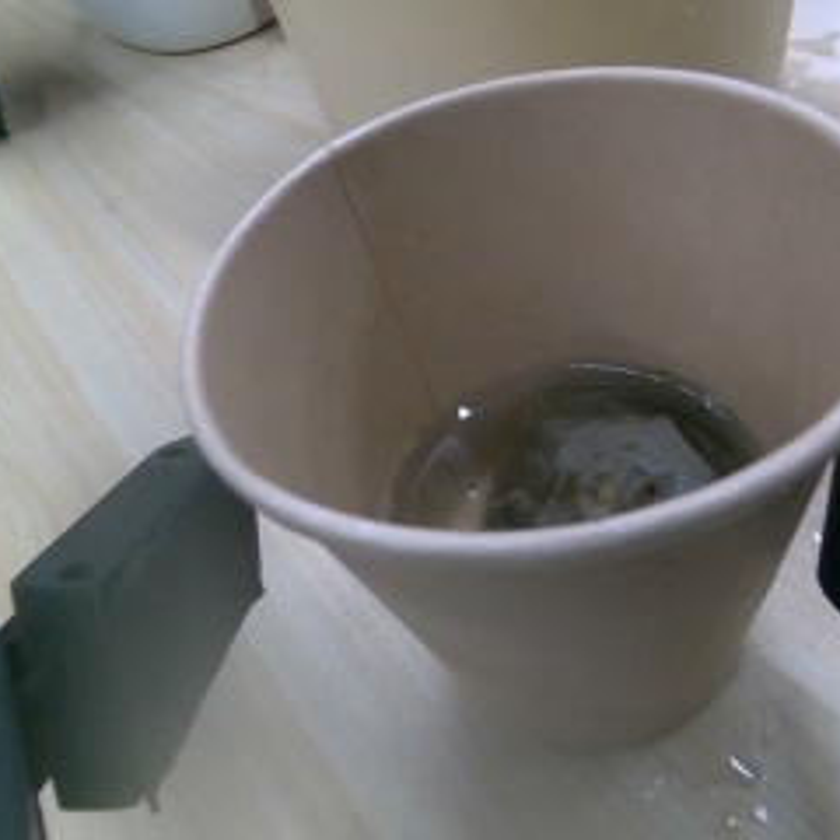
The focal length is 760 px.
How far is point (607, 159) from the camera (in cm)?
10.5
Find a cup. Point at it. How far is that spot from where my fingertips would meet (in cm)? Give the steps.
Where the fingertips would meet: at (531, 463), depth: about 11.2 cm
Cup: at (386, 50), depth: about 18.3 cm
Forward = object depth - fingertip depth = 18.3 - 11.2 = 7.1 cm
Right of the fingertips: about -2.9 cm
Down from the fingertips: about -9.5 cm
Straight-line distance = sqrt(forward^2 + right^2 + down^2) = sqrt(7.1^2 + (-2.9)^2 + (-9.5)^2) = 12.2 cm
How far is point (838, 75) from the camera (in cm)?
23.3
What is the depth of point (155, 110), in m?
0.325
